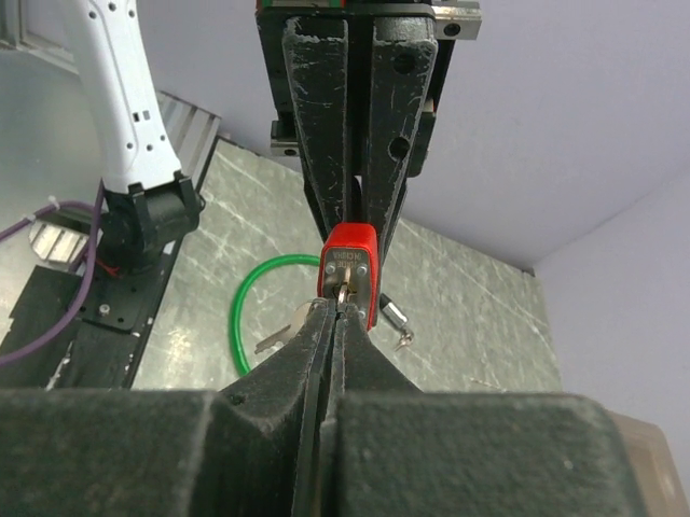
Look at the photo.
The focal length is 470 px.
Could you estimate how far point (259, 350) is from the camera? 57.4 centimetres
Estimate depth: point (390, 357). 69.4 centimetres
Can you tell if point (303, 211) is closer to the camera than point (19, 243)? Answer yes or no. No
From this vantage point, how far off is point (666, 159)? 76.4 centimetres
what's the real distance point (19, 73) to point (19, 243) 26.6 centimetres
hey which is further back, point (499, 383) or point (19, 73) Point (499, 383)
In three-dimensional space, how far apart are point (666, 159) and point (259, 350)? 72.6 centimetres
